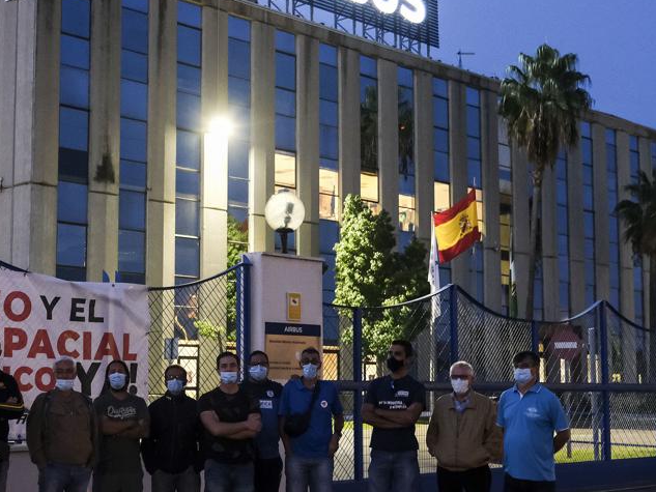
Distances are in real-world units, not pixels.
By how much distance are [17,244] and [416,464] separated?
2556cm

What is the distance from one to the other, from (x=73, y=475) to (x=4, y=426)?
750mm

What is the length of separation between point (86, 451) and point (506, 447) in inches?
139

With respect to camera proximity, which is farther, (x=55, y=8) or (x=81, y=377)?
(x=55, y=8)

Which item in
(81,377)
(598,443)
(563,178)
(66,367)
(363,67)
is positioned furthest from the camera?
(563,178)

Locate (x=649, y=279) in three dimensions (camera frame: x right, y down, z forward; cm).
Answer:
(1667, 173, 6017)

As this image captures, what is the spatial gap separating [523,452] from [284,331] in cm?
348

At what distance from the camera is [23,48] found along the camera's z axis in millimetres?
33919

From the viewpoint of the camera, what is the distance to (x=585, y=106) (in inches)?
1886

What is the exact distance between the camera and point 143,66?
36.7 metres

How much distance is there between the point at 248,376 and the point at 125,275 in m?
25.9

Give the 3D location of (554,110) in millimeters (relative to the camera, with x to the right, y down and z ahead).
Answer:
(9255, -5578, 46916)

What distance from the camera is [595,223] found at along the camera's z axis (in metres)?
58.1

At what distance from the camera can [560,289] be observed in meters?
54.6

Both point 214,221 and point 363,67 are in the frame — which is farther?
point 363,67

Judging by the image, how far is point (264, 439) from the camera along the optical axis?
32.5 feet

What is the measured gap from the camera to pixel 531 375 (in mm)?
9647

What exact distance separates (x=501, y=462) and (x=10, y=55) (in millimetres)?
28012

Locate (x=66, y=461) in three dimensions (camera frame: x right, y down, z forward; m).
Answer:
(-2.14, 1.77, 8.94)

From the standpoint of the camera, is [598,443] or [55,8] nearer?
[598,443]

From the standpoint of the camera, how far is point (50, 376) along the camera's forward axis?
34.9ft

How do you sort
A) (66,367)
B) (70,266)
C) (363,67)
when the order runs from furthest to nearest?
(363,67)
(70,266)
(66,367)

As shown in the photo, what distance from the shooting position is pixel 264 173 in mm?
40396
